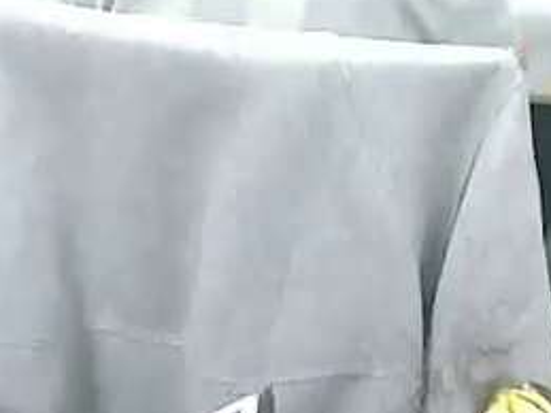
> How far off is the point at (124, 182) from whoever took this picture?
75.9 cm
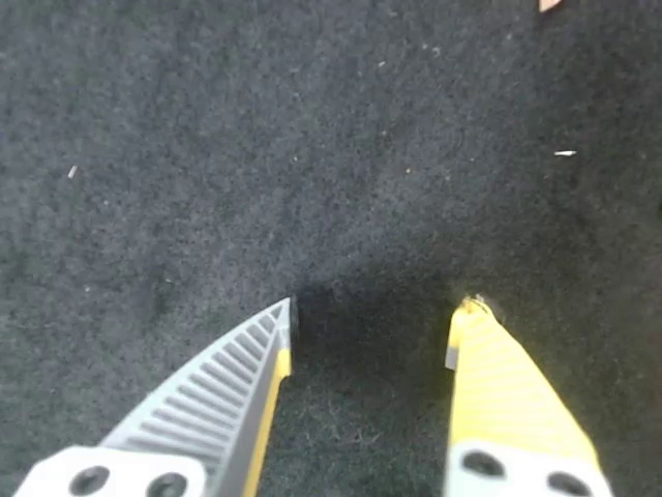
> How far off is the point at (547, 32) from whoever took this picture?
11.0 cm
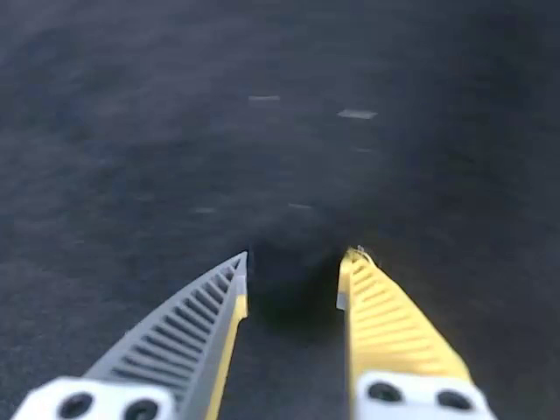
> How far off is the point at (263, 248) from whoever took this picture?
13.7 cm
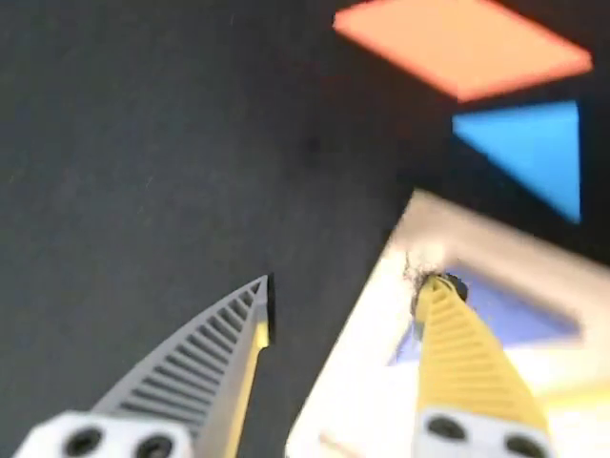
> How far off is the point at (85, 426) from whoever took this picture?
7.0 cm
